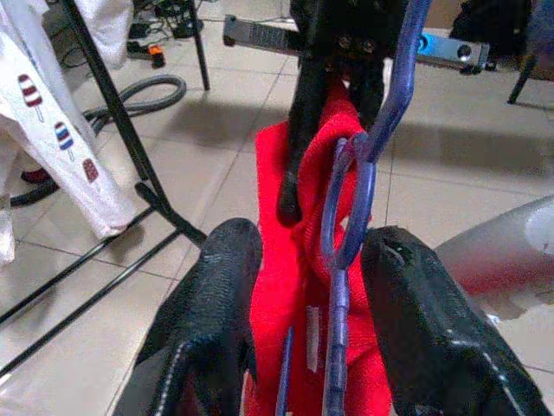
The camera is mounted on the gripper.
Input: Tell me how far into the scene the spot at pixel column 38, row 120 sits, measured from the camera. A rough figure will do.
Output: 24 inches
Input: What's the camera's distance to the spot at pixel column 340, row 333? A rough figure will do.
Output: 4 inches
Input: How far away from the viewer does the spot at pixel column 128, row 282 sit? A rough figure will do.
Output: 38 inches
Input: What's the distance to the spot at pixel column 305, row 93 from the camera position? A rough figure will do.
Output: 6 inches
